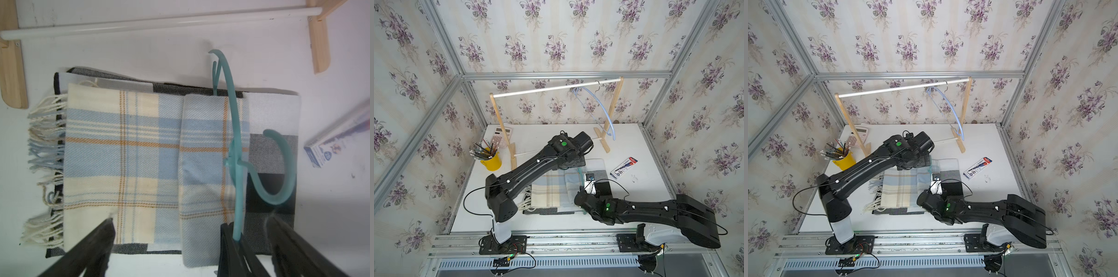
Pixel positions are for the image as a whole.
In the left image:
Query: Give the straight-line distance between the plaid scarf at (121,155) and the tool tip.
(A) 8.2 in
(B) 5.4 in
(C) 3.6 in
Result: (A) 8.2 in
